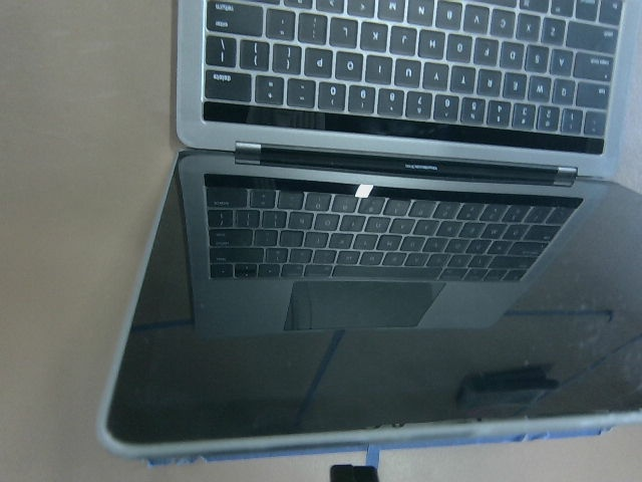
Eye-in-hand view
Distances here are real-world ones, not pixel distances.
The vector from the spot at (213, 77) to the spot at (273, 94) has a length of 1.4in.
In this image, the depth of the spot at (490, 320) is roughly 6.1in.
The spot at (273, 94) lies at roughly 10.9in from the camera.
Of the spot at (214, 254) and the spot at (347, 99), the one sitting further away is the spot at (347, 99).
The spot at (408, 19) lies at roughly 11.3in from the camera.
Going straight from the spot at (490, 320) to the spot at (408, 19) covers 8.2in.
